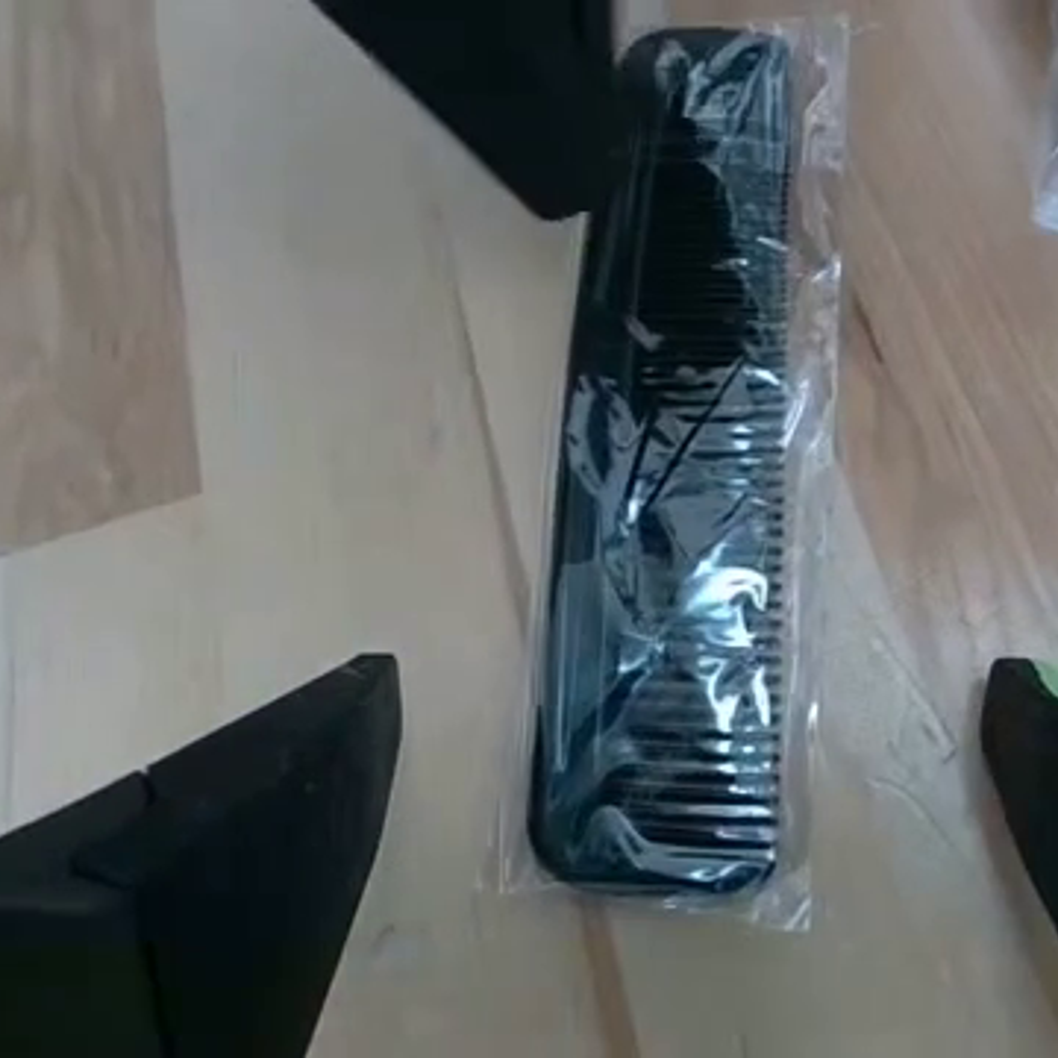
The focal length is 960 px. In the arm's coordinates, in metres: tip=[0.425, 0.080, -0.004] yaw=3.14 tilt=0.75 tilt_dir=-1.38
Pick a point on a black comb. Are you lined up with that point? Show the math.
Black comb: at (653, 812)
Where the gripper would land if it went straight down: (704, 708)
Gap right in the picture ≈ -0.006 m
Gap up in the picture ≈ -0.012 m
Picture right, in the arm's axes = (cos(yaw), sin(yaw)) = (cos(3.14), sin(3.14)) = (-1.000, 0.002)
Picture up, in the arm's axes = (-sin(yaw), cos(yaw)) = (-0.002, -1.000)
Move = gap right * picture right + gap up * picture up = -0.006 * (-1.000, 0.002) + (-0.012) * (-0.002, -1.000) = (0.006, 0.012) m
Target = tip + move = (0.425, 0.080) + (0.006, 0.012) = (0.431, 0.092) m
Distance to move = sqrt(0.006^2 + 0.012^2) = 0.013 m
Lined up (within 0.02 m)? 0.013 < 0.02, so yes
